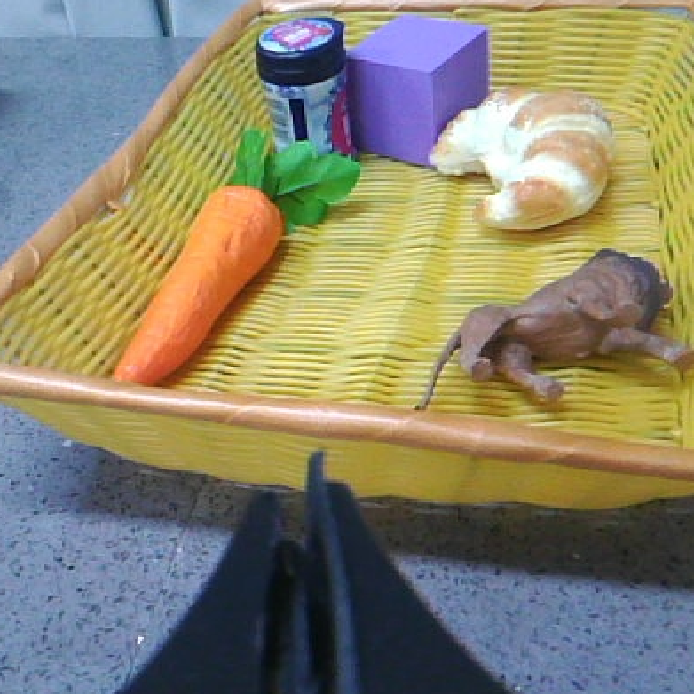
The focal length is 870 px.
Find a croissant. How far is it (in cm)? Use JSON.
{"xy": [529, 153], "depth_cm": 43.2}
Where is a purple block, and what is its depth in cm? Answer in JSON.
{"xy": [417, 84], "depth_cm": 46.7}
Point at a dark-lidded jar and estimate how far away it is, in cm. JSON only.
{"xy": [302, 80], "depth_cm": 45.5}
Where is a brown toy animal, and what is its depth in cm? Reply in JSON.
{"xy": [565, 325], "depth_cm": 33.8}
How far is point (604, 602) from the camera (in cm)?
27.8
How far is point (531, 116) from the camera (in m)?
0.442
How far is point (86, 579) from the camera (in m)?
0.302
